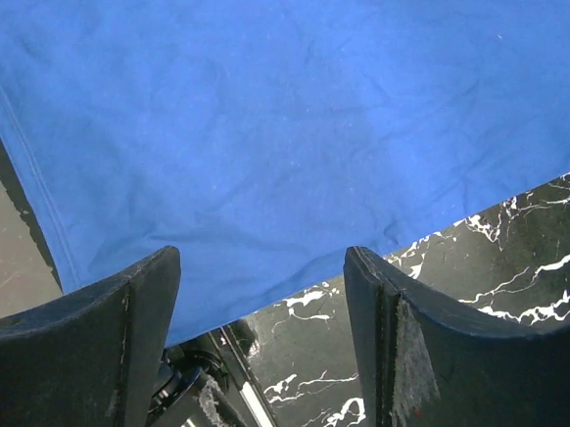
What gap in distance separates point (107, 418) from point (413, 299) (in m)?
0.074

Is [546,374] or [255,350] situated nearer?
[546,374]

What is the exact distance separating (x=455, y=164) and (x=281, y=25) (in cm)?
22.6

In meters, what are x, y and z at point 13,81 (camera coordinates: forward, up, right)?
(0.368, 0.128, -0.265)

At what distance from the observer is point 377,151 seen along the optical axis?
1.280ft

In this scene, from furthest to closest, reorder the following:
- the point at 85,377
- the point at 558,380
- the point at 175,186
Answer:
1. the point at 175,186
2. the point at 85,377
3. the point at 558,380

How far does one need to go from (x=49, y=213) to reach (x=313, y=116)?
27.7 centimetres

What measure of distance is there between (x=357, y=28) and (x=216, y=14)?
0.469 ft

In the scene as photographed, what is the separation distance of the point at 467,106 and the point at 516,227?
0.457ft

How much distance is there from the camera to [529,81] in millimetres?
402

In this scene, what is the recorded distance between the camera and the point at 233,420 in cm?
27.4

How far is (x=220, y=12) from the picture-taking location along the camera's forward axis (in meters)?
0.379

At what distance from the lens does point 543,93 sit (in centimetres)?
40.3

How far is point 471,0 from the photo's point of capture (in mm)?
397

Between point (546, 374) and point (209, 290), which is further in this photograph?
point (209, 290)

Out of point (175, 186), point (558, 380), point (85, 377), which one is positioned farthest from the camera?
point (175, 186)

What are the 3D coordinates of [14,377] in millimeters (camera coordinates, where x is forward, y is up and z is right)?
(55, -24, -39)

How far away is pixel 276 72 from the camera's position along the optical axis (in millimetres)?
384

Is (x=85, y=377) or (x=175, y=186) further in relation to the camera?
(x=175, y=186)

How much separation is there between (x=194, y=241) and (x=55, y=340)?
12.56 inches

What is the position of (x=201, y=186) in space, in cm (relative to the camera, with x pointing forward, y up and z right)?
(38.0, 2.7, -8.3)

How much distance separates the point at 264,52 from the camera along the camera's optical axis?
383 mm

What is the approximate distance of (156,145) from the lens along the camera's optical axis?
377 mm
